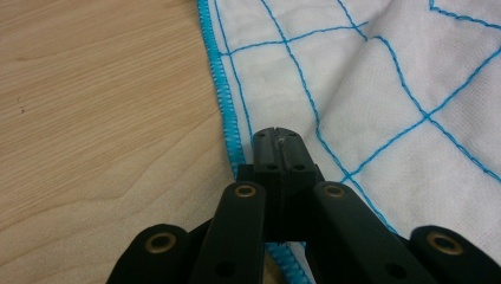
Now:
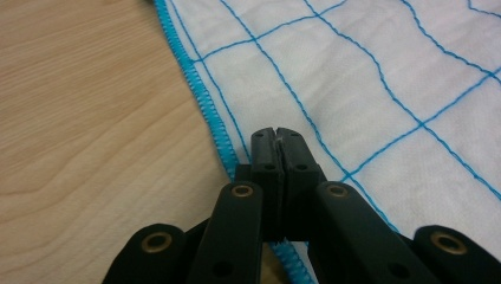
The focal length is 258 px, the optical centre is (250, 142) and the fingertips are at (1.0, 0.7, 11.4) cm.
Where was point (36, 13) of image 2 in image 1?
[100, 15]
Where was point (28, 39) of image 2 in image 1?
[95, 41]
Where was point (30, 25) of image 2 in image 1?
[95, 26]
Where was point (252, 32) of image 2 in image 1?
[284, 34]
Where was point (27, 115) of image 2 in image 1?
[101, 118]
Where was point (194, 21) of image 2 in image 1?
[230, 16]
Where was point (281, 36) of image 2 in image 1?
[313, 42]
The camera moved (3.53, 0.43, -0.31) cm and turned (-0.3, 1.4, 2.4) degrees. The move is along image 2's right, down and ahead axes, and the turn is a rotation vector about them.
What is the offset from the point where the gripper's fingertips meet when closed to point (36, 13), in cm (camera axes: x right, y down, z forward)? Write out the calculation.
Match in image 1: (100, 15)
Lens distortion: small
Without the rotation = (100, 15) rotated by (0.3, -1.4, -2.4) degrees = (86, 18)
Shift in x = 86 − 36 = 50 px
Pixels from centre = 86 − 250 = -164 px
Depth = (focal length × move right − pixels from centre × move ahead) / shift = (258 × 3.53 − (-164) × (-0.31)) / 50 = (910.74 − 50.84) / 50 = 859.9 / 50 = 17.2 cm
Right of the camera ≈ -14.5 cm
Down from the camera ≈ -8.7 cm
Offset = (right, down, depth) − fingertips = (-14.5, -8.7, 17.2) − (1.0, 0.7, 11.4) = (-15.5, -9.4, 5.8) cm
Is that point where the fingertips would close? no
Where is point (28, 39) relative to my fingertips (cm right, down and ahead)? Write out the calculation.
Match in image 1: (95, 41)
Lens distortion: small
Without the rotation = (95, 41) rotated by (0.3, -1.4, -2.4) degrees = (82, 45)
Shift in x = 82 − 28 = 54 px
Pixels from centre = 82 − 250 = -168 px
Depth = (focal length × move right − pixels from centre × move ahead) / shift = (258 × 3.53 − (-168) × (-0.31)) / 54 = (910.74 − 52.08) / 54 = 858.66 / 54 = 15.9 cm
Right of the camera = (x − centre x) × depth / focal length = (28 − 250) × 15.9 / 258 = -13.7 cm
Down from the camera = (y − centre y) × depth / focal length = (39 − 142) × 15.9 / 258 = -6.3 cm
Offset = (right, down, depth) − fingertips = (-13.7, -6.3, 15.9) − (1.0, 0.7, 11.4) = (-14.7, -7.0, 4.5) cm
Is that point where the fingertips would close? no
